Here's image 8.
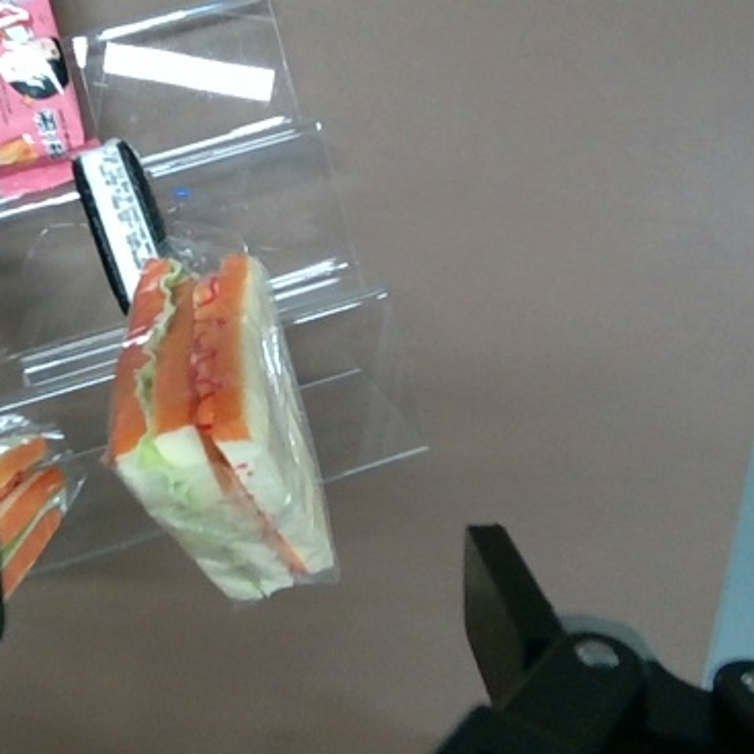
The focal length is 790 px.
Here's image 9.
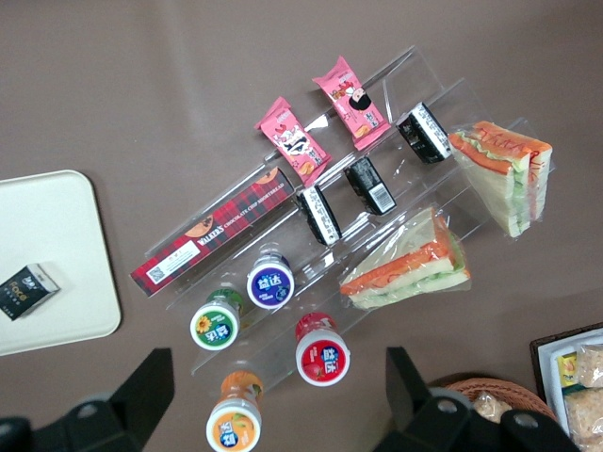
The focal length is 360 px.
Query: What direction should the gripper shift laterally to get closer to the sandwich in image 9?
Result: Right.
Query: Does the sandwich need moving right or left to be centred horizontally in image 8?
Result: Right.
